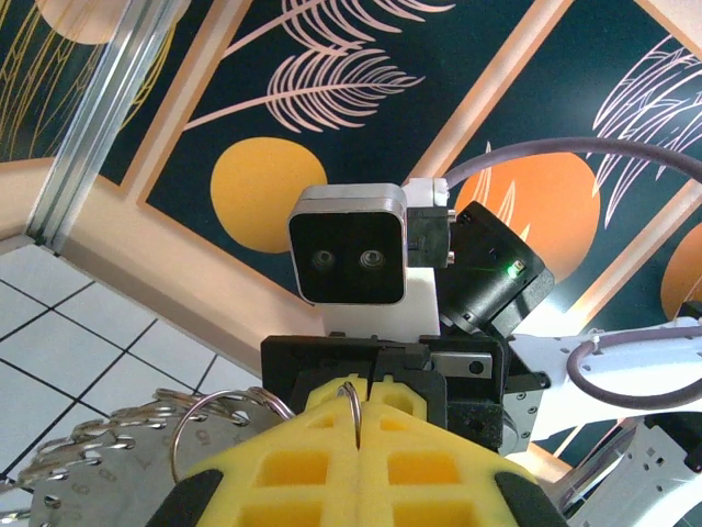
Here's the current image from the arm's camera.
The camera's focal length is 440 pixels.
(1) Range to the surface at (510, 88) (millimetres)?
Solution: 604 mm
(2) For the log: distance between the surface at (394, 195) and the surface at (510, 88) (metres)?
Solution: 0.547 m
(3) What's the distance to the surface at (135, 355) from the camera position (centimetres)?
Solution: 54.5 cm
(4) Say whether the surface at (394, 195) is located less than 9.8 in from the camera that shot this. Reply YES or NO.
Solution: YES
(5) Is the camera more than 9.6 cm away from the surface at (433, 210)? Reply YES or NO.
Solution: YES
